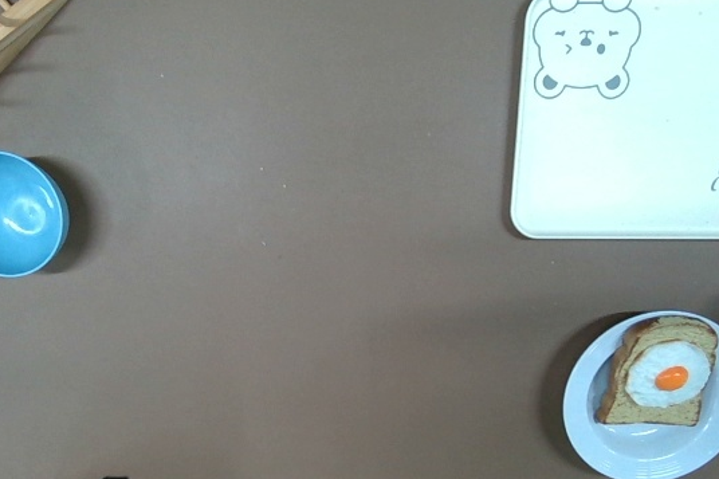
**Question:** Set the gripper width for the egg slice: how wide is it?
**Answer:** The egg slice is approximately 94 mm in width.

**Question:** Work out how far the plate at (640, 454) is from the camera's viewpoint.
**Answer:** The scene depth at the plate at (640, 454) is 644 mm.

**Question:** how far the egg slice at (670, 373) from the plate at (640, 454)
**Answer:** The real-world distance between the egg slice at (670, 373) and the plate at (640, 454) is approximately 118 mm.

